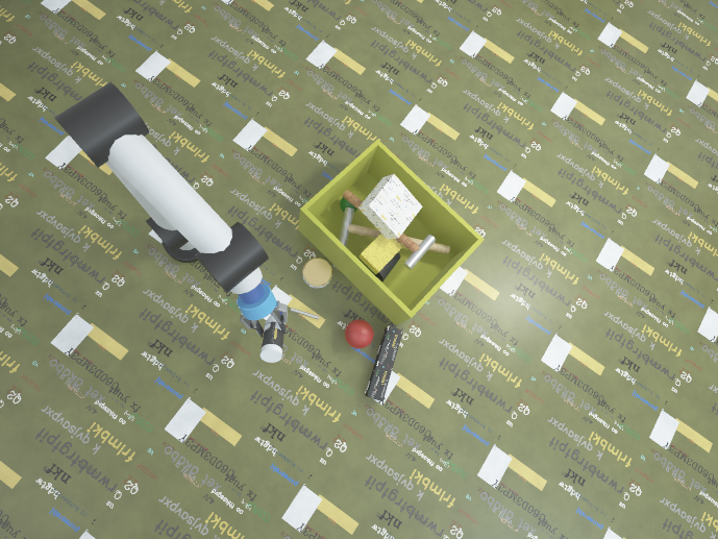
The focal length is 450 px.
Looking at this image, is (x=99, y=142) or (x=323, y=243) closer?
(x=99, y=142)

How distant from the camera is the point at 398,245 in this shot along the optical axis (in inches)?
49.64

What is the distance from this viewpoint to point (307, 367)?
1.244 m

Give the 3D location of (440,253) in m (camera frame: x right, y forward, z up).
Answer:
(0.245, 1.382, 0.047)

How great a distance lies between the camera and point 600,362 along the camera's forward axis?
4.545 feet

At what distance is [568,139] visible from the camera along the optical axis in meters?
1.557

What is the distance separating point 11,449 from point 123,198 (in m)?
0.702

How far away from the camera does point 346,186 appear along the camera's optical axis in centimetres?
133.2

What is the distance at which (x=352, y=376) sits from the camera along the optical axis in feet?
4.126

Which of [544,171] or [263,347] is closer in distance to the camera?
[263,347]

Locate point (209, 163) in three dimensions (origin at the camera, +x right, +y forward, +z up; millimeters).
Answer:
(-448, 1337, 319)

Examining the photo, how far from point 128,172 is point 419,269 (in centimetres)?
83.8

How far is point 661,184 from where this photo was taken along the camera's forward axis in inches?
61.87

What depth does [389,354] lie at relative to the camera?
124.8cm

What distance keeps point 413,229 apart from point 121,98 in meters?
0.870

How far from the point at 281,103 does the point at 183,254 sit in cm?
57.4

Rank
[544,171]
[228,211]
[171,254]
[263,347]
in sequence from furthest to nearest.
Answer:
1. [544,171]
2. [228,211]
3. [171,254]
4. [263,347]
